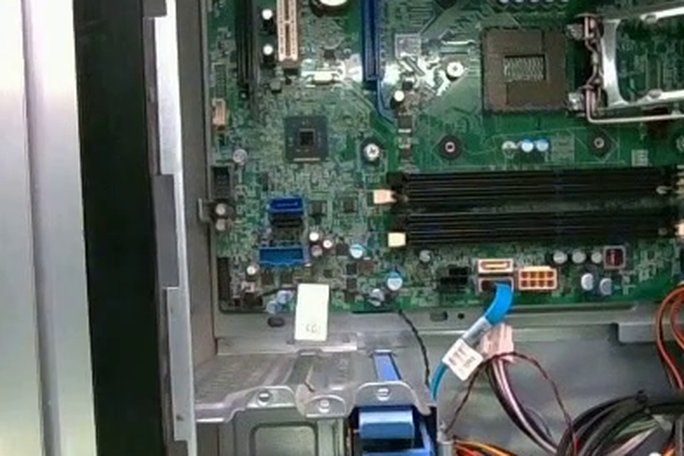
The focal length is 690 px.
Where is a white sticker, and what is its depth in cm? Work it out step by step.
Pixel: (312, 298)
Edge pixels: (310, 341), (313, 285)
Size in the image = √((313 - 310)² + (341 - 285)²) = 56 px
Physical size ≈ 2.4 cm
Distance = focal length × physical size / size in the image = 690 × 2.4 / 56 = 29.6 cm
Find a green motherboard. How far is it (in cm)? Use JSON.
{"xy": [404, 159], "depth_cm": 34.1}
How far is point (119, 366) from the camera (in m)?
0.191
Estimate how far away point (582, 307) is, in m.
0.355
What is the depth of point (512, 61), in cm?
34.0
